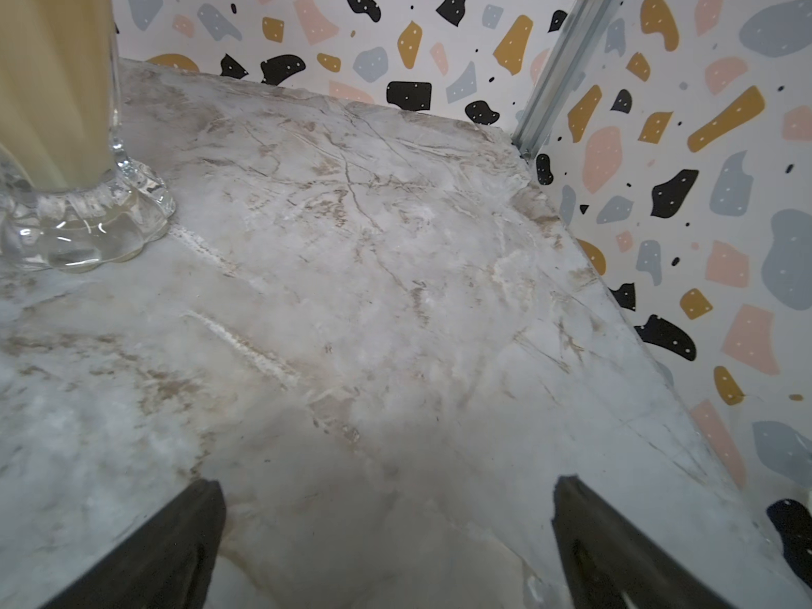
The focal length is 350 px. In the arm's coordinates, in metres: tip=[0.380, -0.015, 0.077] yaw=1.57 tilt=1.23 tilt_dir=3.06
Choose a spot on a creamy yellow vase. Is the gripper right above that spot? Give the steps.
Creamy yellow vase: pixel (8, 56)
Spot straight below the gripper: (357, 544)
Error right in the image ≈ -0.146 m
Error up in the image ≈ 0.113 m
Image right, in the arm's axes = (cos(yaw), sin(yaw)) = (cos(1.57), sin(1.57)) = (0.001, 1.000)
Image up, in the arm's axes = (-sin(yaw), cos(yaw)) = (-1.000, 0.001)
Move = error right × image right + error up × image up = -0.146 × (0.001, 1.000) + 0.113 × (-1.000, 0.001) = (-0.113, -0.146) m
Goal = tip + move = (0.380, -0.015) + (-0.113, -0.146) = (0.267, -0.161) m
Distance to move = √((-0.113)² + (-0.146)²) = 0.185 m
Lined up (within 0.02 m)? 0.185 ≥ 0.02, so no
